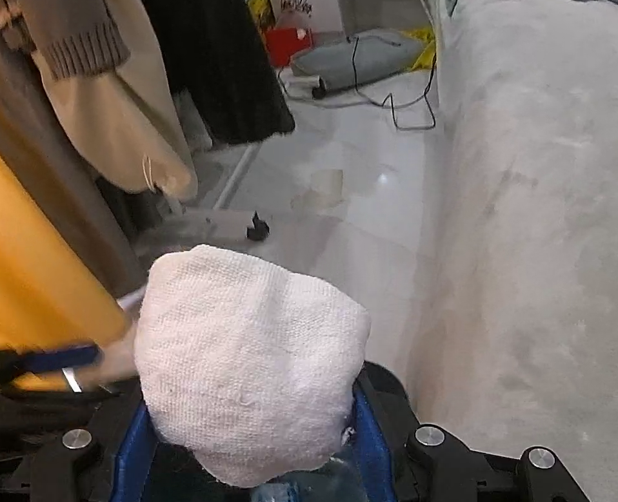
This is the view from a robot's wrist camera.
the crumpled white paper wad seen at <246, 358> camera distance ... 9 cm.
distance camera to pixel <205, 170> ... 105 cm.
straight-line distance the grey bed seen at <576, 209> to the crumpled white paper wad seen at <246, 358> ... 26 cm.
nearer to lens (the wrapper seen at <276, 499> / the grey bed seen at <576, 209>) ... The grey bed.
